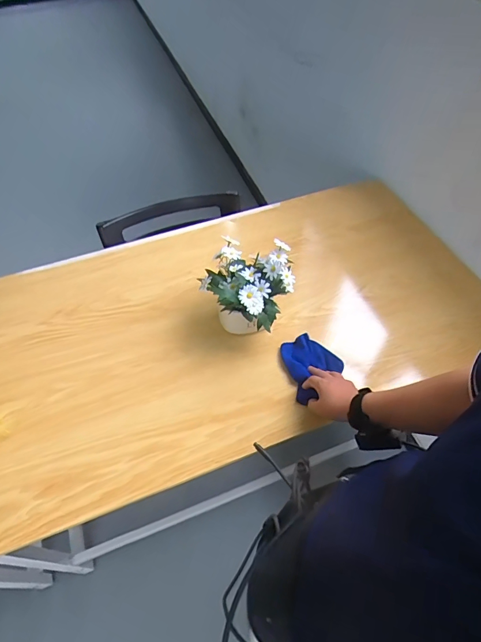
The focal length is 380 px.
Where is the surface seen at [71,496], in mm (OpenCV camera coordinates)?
(-278, 287, 623)

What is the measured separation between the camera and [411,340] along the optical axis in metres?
0.767

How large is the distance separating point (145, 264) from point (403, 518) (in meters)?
0.811

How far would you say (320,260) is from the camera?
3.063ft

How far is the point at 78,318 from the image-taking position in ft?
2.742

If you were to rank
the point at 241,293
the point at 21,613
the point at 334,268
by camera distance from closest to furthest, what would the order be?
the point at 241,293 → the point at 334,268 → the point at 21,613

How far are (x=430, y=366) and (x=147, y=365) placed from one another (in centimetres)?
56.2

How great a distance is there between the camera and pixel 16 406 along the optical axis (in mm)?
708

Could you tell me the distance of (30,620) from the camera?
3.627 feet

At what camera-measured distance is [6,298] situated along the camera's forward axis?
90.1 centimetres

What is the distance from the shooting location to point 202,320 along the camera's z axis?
83.5 centimetres

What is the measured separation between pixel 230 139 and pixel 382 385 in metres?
2.325

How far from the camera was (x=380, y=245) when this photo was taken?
935 mm

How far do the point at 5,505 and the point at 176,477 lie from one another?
0.278 metres

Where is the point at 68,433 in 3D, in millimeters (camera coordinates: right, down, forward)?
(-310, 203, 682)

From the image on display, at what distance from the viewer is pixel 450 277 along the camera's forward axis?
34.70 inches

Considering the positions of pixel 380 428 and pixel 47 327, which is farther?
pixel 47 327

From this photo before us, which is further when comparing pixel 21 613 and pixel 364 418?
pixel 21 613

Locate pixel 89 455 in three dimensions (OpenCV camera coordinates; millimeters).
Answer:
(-263, 233, 659)

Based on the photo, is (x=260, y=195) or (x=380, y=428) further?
(x=260, y=195)

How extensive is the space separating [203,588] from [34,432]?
954mm

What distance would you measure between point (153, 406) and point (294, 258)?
1.597 feet

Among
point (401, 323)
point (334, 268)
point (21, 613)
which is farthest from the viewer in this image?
point (21, 613)
